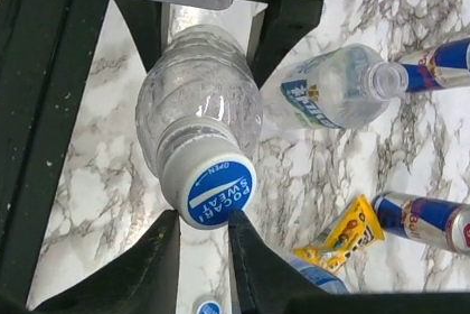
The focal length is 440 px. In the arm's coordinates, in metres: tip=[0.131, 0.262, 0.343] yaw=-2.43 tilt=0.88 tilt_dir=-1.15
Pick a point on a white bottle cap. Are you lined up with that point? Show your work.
White bottle cap: at (208, 179)
Going straight down, the gripper lands at: (202, 217)
Error right in the picture ≈ 0.000 m
Error up in the picture ≈ 0.014 m
Picture right, in the arm's axes = (cos(yaw), sin(yaw)) = (cos(-2.43), sin(-2.43)) = (-0.757, -0.653)
Picture up, in the arm's axes = (-sin(yaw), cos(yaw)) = (0.653, -0.757)
Move = error right × picture right + error up × picture up = 0.000 × (-0.757, -0.653) + 0.014 × (0.653, -0.757) = (0.009, -0.011) m
Target = tip + move = (0.131, 0.262) + (0.009, -0.011) = (0.140, 0.251) m
Distance to move = √(0.009² + (-0.011)²) = 0.014 m
Lined up (within 0.02 m)? 0.014 < 0.02, so yes
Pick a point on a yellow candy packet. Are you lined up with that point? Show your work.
Yellow candy packet: at (349, 233)
Going straight down, the gripper lands at: (202, 217)
Error right in the picture ≈ 0.268 m
Error up in the picture ≈ -0.084 m
Picture right, in the arm's axes = (cos(yaw), sin(yaw)) = (cos(-2.43), sin(-2.43)) = (-0.757, -0.653)
Picture up, in the arm's axes = (-sin(yaw), cos(yaw)) = (0.653, -0.757)
Move = error right × picture right + error up × picture up = 0.268 × (-0.757, -0.653) + (-0.084) × (0.653, -0.757) = (-0.258, -0.111) m
Target = tip + move = (0.131, 0.262) + (-0.258, -0.111) = (-0.127, 0.151) m
Distance to move = √((-0.258)² + (-0.111)²) = 0.281 m
Lined up (within 0.02 m)? 0.281 ≥ 0.02, so no
